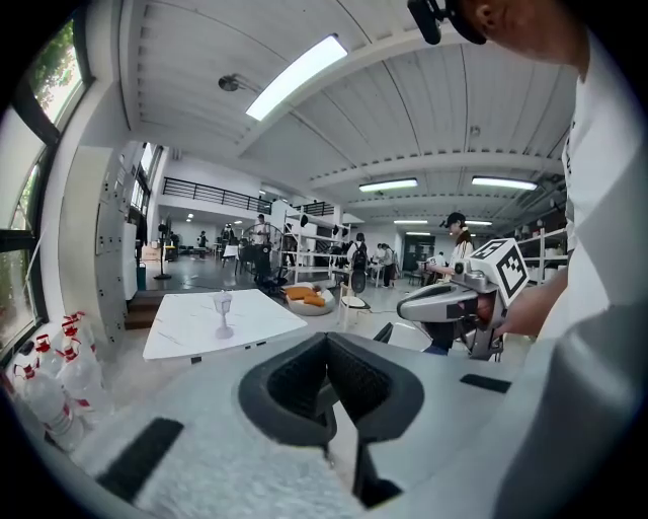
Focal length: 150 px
The camera depth at the spot at (216, 246) is 4.2 meters.
The spot at (270, 156) lies at roughly 2.7 meters from the camera.
From the viewpoint of this photo, the spot at (312, 153) is 2.6 meters away.
Of the spot at (314, 175) and the spot at (366, 221), nearest the camera position is the spot at (314, 175).
Seen from the camera, the spot at (368, 205) lies at a depth of 4.5 meters.
The straight-line distance between the spot at (431, 213) and the spot at (366, 221) is 2.3 meters.
